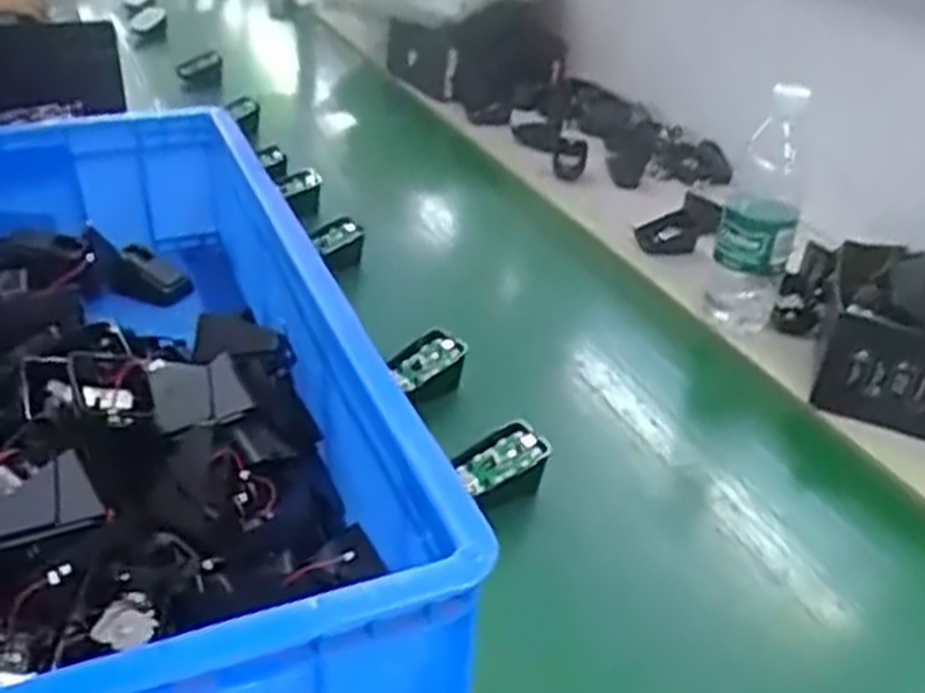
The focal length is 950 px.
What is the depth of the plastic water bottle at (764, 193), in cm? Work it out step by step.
Endpoints: (794, 84), (728, 330)
Actual size ≈ 23.9 cm
Size in the image = √((794 − 728)² + (330 − 84)²) = 255 px
Depth = focal length × actual size / size in the image = 950 × 23.9 / 255 = 89.0 cm
